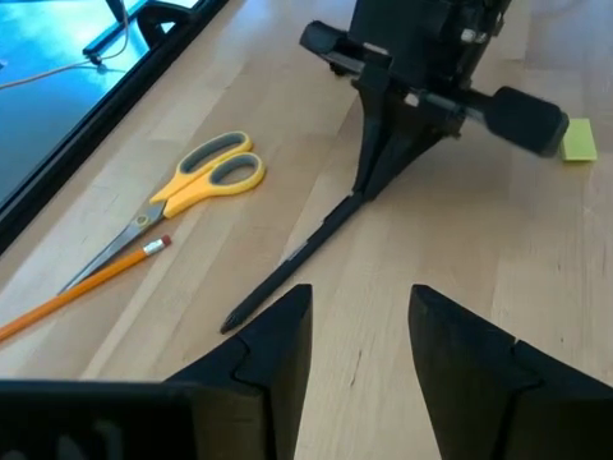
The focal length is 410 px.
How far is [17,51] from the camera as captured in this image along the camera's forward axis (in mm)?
2778

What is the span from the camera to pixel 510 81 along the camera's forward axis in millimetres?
362

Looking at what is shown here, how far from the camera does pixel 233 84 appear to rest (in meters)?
0.44

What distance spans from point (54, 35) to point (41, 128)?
3.700 feet

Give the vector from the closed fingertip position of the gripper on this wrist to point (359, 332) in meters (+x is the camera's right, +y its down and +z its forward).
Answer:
(0.019, 0.042, 0.138)

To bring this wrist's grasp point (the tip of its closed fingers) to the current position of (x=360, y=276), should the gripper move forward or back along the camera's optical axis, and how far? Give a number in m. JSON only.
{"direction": "forward", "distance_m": 0.162}

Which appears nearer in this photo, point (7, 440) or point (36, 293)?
point (7, 440)

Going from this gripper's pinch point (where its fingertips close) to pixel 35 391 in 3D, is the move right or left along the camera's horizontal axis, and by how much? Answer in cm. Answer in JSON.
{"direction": "left", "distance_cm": 3.6}

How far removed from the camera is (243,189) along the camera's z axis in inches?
13.26

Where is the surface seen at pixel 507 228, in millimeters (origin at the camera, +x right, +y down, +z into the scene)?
(134, -1, 271)

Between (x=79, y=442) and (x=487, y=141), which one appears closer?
(x=79, y=442)

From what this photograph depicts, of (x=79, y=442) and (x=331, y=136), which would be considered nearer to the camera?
(x=79, y=442)

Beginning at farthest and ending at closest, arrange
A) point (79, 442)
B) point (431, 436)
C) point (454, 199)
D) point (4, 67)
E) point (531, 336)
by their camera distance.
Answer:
point (4, 67) > point (454, 199) > point (531, 336) > point (431, 436) > point (79, 442)

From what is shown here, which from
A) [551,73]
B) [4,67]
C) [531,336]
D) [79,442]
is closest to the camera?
[79,442]

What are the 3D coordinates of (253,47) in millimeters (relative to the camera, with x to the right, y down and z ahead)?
(-61, -212, 485)

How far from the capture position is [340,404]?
0.22 metres

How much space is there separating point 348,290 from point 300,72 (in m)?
0.27

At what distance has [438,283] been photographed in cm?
25.7

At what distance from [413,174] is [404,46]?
98mm

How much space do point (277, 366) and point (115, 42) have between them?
3003 mm

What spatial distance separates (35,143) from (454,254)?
7.609 ft

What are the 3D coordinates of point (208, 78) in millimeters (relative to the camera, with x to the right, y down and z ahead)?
(-108, -168, 463)

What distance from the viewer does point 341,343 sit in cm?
24.5

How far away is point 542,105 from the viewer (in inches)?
9.17

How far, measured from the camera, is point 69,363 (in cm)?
27.2

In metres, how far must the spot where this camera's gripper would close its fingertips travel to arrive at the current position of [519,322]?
0.17

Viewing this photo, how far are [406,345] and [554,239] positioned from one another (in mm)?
121
